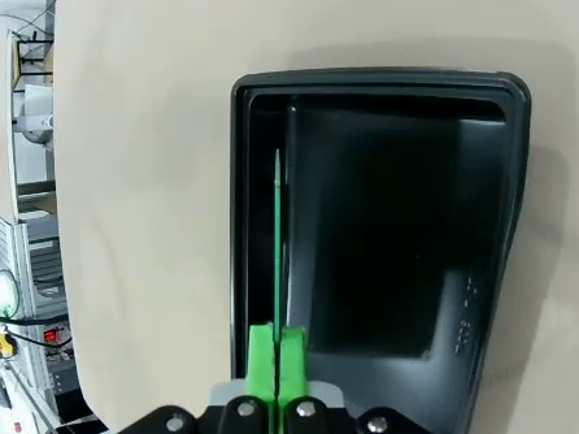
the surface at [5, 144] or the surface at [486, 100] farther away:
surface at [5, 144]
the surface at [544, 64] depth (cm):
14.7
the surface at [483, 46] camera range (cm):
16.1
depth of the surface at [406, 426] (cm):
10.0
depth at the surface at [107, 364] (cm):
45.4
